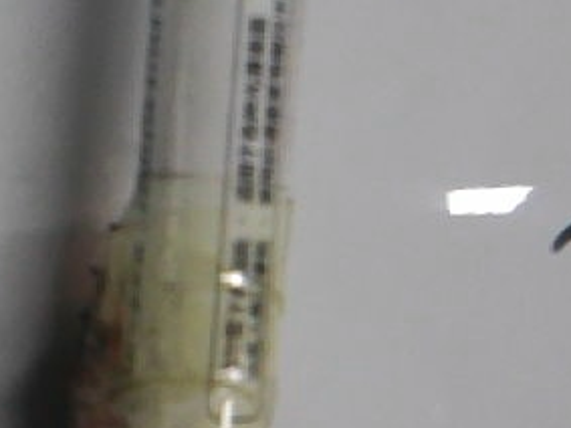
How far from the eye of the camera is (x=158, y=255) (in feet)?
0.271

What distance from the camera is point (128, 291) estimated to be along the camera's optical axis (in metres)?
0.084

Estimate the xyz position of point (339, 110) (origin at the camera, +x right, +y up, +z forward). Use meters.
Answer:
(0.006, 0.012, 0.114)

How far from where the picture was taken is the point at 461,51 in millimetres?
121

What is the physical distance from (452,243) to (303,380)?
2.5 cm

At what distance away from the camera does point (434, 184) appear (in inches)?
4.82

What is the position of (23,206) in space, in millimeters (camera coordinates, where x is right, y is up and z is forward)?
(-26, 1, 96)

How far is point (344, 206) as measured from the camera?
0.117m

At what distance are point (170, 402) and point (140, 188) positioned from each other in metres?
0.019

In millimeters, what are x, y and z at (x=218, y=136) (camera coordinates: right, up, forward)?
(-6, 6, 83)

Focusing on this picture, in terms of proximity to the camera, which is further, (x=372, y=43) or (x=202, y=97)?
(x=372, y=43)

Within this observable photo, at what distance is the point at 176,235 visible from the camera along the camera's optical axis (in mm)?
82

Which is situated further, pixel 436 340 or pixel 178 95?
pixel 436 340

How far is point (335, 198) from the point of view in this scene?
116 mm

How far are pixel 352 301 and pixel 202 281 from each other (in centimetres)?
4.1

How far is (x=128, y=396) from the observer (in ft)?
0.273

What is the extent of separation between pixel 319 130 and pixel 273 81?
1.13 inches

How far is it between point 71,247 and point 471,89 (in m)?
0.053

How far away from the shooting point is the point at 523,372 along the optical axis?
5.42 inches

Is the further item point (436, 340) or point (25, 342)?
point (436, 340)
